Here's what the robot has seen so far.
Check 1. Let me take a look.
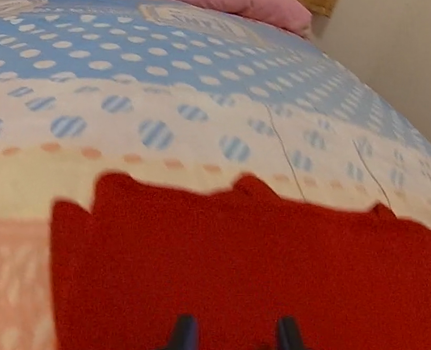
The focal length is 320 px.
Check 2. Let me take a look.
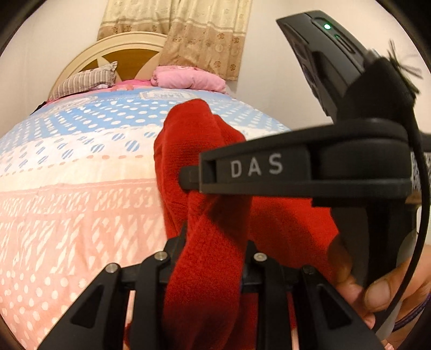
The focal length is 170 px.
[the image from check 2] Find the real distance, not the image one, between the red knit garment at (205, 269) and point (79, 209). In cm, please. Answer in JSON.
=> {"answer_cm": 16.1}
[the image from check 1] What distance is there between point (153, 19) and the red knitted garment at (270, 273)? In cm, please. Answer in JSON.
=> {"answer_cm": 58.5}
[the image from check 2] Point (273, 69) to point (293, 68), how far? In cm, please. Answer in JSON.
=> {"answer_cm": 29.6}
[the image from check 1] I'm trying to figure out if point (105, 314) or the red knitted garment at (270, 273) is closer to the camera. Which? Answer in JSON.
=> {"answer": "point (105, 314)"}
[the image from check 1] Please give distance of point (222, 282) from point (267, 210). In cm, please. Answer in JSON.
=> {"answer_cm": 6.5}
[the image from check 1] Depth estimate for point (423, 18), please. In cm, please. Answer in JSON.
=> {"answer_cm": 130.8}
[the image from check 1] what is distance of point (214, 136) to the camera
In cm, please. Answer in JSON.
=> {"answer_cm": 26.1}
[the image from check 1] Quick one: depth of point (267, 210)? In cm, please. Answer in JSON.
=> {"answer_cm": 19.7}
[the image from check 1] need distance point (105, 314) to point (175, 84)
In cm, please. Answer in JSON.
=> {"answer_cm": 26.4}
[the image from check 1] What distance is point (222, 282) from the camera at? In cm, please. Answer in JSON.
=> {"answer_cm": 14.7}
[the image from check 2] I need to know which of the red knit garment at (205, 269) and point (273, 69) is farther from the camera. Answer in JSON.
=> {"answer": "point (273, 69)"}
